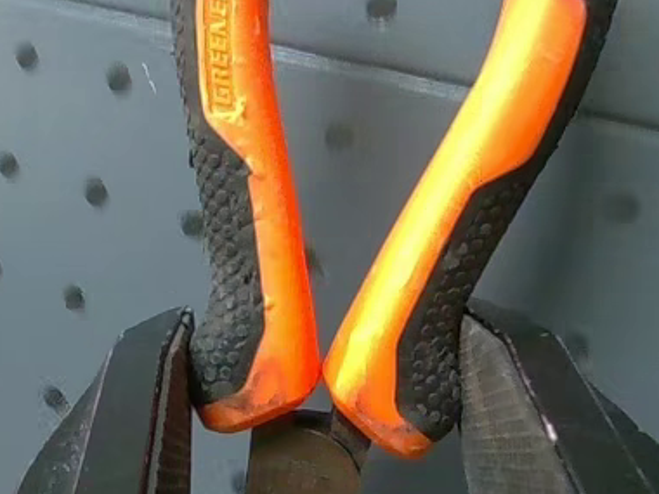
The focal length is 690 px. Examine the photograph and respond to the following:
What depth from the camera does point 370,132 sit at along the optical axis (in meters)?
0.14

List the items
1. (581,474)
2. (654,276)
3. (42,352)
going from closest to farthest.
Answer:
(581,474)
(654,276)
(42,352)

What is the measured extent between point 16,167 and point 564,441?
14.1 cm

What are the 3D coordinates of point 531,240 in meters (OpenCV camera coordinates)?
(0.038, -0.001, 0.135)

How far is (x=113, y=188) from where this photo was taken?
0.508ft

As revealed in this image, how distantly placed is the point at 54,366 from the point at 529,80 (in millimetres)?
132

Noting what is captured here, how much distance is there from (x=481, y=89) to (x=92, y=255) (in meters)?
0.11

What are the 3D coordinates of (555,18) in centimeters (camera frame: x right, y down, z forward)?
(2.5, -2.6, 8.0)

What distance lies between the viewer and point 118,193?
155 mm

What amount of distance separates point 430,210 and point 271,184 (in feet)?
0.06

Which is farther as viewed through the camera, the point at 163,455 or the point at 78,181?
the point at 78,181

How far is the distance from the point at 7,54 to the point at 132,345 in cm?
11.0

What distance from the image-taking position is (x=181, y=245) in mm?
152

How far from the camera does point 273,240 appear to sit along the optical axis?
84 millimetres

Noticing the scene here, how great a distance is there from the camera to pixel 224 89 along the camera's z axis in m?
0.08

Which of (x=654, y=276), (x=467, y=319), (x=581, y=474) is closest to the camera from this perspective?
(x=581, y=474)

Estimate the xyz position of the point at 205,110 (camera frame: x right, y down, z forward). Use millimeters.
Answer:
(-15, -17, 83)

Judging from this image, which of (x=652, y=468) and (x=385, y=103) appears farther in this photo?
(x=385, y=103)

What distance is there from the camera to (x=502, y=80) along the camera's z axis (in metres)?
0.08

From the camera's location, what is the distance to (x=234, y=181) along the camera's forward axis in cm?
8.4

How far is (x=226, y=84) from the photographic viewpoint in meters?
0.08

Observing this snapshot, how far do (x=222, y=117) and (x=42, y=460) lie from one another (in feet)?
0.15
